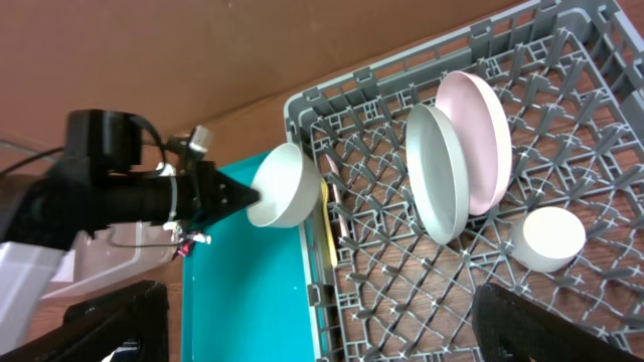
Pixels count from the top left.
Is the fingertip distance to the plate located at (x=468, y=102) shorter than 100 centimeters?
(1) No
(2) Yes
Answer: 2
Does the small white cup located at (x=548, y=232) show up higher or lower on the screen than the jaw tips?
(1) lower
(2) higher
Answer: 2
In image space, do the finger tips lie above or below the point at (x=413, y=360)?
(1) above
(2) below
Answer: 1
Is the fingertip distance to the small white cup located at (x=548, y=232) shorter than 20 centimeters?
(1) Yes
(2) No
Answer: 2
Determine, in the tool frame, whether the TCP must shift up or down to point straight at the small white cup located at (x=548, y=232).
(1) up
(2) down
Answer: 2
